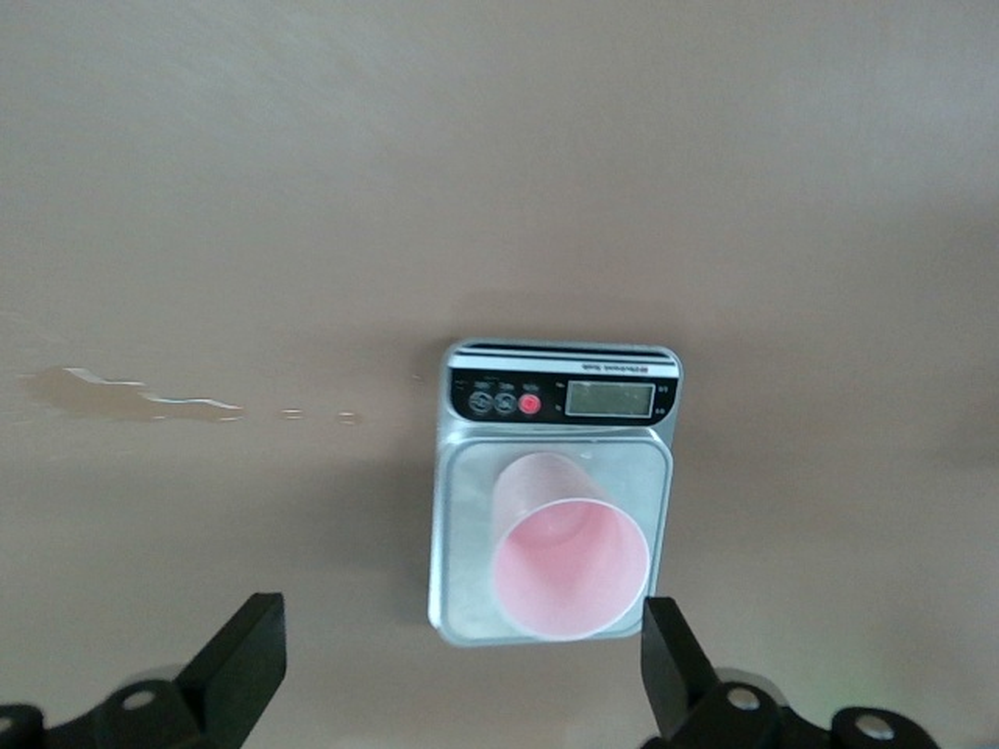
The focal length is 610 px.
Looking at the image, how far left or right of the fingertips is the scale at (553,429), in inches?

Right: 1.5 in.

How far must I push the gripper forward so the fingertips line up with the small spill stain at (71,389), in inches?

6.9 in.

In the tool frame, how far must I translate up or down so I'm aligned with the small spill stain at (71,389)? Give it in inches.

Up: 1.7 in.

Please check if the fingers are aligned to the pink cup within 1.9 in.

No.

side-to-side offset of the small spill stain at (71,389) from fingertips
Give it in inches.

Left: 9.1 in.

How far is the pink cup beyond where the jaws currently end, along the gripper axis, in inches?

7.7 in.

